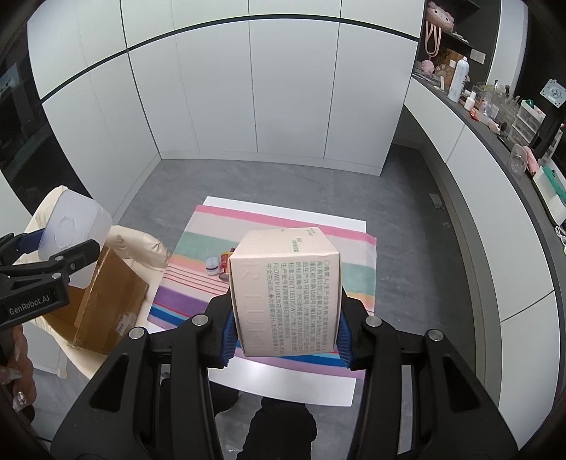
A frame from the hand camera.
**Question:** How far is pixel 375,96 from me, looking through this camera? (Unit: cm)
**Answer:** Somewhere near 108.0 centimetres.

**Question:** Quick one: depth of pixel 331,280? (Unit: cm)
**Answer:** Pixel 331,280 sits about 8.5 centimetres away.

**Question:** camera to pixel 157,224 distance pls
(Unit: cm)
**Answer:** 130.2 centimetres, roughly.

**Question:** At what distance from the camera does pixel 172,71 appear? (Unit: cm)
**Answer:** Approximately 100.7 centimetres.

